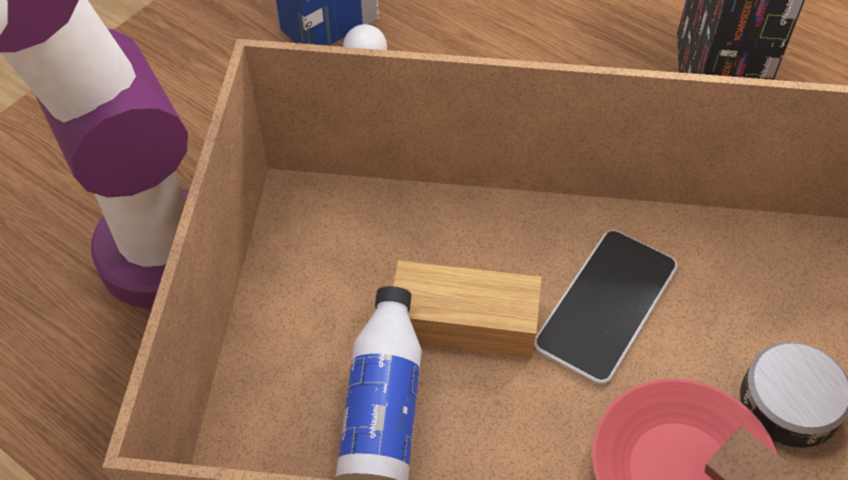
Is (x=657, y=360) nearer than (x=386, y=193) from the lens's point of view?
Yes

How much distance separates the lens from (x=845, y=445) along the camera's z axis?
844mm

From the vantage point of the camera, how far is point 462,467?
0.834 metres

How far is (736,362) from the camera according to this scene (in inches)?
35.02

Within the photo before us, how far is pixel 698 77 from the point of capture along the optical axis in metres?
0.860

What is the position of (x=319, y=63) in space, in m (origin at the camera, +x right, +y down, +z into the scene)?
(-0.092, -0.155, 0.891)

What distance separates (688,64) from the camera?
3.422 feet

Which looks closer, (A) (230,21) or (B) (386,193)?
(B) (386,193)

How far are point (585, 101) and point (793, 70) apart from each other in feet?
1.111

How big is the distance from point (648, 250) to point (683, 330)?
85mm

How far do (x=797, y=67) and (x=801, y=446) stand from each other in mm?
457

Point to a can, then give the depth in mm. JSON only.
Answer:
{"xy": [796, 394], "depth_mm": 832}

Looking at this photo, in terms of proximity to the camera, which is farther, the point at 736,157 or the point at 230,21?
the point at 230,21

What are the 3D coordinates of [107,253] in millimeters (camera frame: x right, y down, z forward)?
(-287, 12, 921)

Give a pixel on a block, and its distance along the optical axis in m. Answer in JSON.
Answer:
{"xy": [471, 307], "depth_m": 0.874}

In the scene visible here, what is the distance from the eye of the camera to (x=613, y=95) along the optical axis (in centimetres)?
88.3

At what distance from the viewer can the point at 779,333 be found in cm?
90.6

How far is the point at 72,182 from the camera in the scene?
39.91 inches

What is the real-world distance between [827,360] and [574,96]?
0.309 meters
